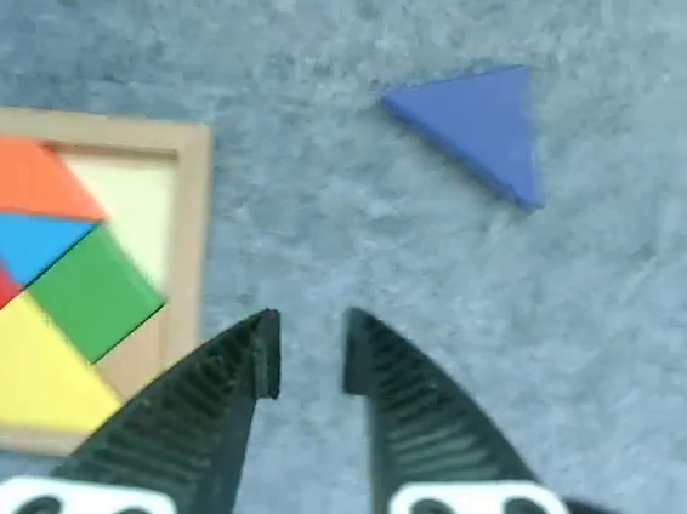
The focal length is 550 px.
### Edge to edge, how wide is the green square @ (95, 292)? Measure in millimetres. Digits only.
35

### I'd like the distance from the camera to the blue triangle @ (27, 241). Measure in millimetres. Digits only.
192

